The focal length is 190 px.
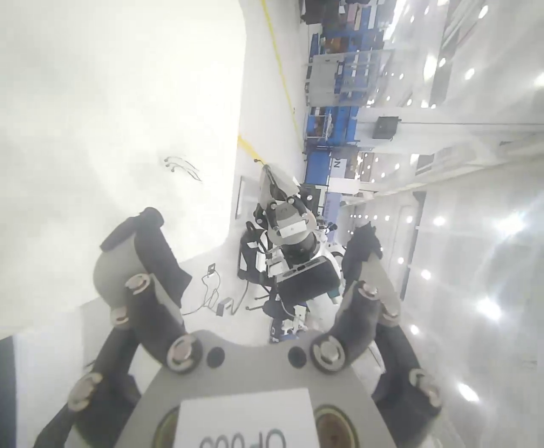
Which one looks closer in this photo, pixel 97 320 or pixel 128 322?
pixel 128 322

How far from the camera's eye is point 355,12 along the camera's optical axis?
12.899 feet

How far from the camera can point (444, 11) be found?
4.42m

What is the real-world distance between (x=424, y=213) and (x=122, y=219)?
6630mm

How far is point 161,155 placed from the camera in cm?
30.5

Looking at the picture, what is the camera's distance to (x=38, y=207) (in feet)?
0.58

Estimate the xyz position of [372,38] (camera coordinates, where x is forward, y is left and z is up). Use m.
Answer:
(4.477, -2.624, 4.354)

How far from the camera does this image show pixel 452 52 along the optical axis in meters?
4.72

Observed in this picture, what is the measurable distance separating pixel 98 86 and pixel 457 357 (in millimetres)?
5876

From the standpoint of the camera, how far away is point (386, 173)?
647.8 cm

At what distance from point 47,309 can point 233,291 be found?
91.92 inches

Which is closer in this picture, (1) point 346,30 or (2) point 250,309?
(2) point 250,309

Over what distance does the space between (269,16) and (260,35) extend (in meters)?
0.40

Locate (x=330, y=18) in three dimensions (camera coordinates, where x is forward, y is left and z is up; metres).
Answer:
(3.539, -1.281, 3.815)

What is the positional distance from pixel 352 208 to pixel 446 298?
3592mm

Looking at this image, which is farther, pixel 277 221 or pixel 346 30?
pixel 346 30

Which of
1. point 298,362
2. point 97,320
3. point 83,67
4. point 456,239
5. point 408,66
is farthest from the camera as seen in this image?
point 408,66

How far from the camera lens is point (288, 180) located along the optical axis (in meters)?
0.24

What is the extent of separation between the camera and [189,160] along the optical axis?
368mm

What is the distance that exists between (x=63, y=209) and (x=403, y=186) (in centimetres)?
719.1

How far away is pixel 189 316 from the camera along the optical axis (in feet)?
5.25

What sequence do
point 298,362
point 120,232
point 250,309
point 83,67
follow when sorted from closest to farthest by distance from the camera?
point 298,362 < point 120,232 < point 83,67 < point 250,309

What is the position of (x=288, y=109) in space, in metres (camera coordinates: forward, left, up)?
(3.653, -0.513, 2.188)
